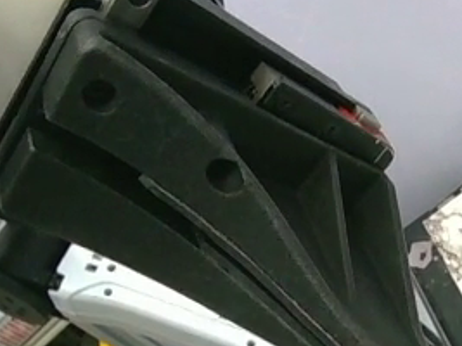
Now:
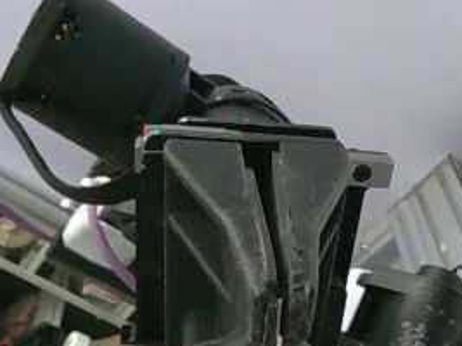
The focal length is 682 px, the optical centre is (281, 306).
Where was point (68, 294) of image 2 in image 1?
out of view
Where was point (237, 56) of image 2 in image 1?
hidden
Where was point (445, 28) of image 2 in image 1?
[388, 95]
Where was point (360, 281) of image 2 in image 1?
hidden
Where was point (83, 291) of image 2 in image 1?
out of view
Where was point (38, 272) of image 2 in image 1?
out of view
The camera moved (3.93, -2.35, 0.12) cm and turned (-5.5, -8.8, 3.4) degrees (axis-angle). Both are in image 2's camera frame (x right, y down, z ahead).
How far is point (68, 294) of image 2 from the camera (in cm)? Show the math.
Same point in image 1: out of view, so can't triangulate
Estimated depth ≈ 254.3 cm
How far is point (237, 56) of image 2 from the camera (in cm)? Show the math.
Same point in image 1: hidden, so can't triangulate
Estimated depth ≈ 62.8 cm
